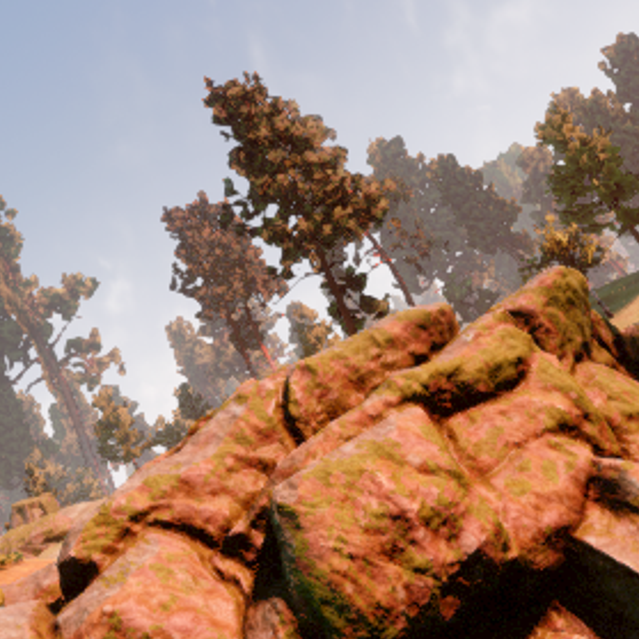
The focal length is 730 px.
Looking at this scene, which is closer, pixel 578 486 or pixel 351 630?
pixel 351 630

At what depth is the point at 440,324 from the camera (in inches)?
362

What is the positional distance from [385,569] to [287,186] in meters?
32.6

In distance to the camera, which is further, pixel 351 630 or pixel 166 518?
pixel 166 518

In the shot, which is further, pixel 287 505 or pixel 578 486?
pixel 578 486

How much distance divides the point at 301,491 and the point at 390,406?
1.51 m

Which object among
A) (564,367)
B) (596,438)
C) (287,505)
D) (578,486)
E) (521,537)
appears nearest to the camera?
(287,505)

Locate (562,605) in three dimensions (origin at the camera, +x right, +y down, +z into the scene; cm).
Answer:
(228, 275, 744)

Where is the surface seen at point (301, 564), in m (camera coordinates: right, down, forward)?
(-0.19, 2.02, 6.12)

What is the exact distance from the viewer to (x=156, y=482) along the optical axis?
293 inches

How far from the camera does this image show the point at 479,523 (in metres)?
6.60

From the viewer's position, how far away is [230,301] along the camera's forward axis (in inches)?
2733

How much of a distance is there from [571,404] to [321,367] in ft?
8.82

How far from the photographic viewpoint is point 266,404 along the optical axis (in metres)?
8.14

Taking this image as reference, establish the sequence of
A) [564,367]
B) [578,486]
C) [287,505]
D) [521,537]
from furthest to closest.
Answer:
[564,367]
[578,486]
[521,537]
[287,505]

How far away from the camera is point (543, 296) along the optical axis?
9.50m

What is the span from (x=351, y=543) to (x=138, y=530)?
7.72ft

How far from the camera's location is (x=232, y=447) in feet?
25.5

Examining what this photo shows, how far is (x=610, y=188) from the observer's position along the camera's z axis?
168 feet

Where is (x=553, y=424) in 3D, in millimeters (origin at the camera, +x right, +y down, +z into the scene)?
(2390, 1095, 8057)

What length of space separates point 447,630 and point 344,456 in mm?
1750

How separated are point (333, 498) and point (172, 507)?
1896mm

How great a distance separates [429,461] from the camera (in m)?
6.72
